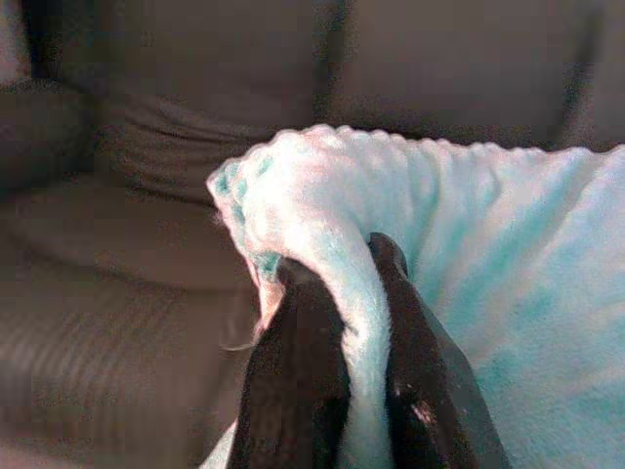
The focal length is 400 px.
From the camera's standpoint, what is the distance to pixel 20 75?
895 mm

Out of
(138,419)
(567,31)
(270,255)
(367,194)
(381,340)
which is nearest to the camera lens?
(381,340)

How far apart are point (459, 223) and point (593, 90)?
94.1cm

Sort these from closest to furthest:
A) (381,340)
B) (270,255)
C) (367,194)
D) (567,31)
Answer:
(381,340)
(270,255)
(367,194)
(567,31)

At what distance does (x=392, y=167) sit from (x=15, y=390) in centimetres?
59.9

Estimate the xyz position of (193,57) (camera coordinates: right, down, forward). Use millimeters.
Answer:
(-266, -383, 846)

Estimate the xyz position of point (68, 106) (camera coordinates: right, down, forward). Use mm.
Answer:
(-561, -290, 884)

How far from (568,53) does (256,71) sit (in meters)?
0.66

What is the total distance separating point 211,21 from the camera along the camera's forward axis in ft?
2.72

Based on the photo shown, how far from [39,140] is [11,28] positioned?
27.7 cm

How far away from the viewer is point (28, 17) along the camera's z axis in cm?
88.9

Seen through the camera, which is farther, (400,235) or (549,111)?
(549,111)

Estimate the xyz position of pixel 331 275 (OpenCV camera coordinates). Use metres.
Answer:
(0.002, 0.007, 0.068)

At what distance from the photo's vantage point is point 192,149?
885mm

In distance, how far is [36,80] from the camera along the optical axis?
0.89 m

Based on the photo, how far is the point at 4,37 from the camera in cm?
86.3

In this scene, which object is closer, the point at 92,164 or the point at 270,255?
the point at 270,255

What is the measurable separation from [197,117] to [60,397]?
1.971ft

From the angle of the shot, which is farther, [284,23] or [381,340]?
[284,23]

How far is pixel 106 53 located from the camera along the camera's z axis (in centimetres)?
87.2

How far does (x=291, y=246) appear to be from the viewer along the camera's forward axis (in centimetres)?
7.6

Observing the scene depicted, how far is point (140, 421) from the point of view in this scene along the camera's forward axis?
1.693ft

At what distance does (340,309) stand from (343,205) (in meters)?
0.04
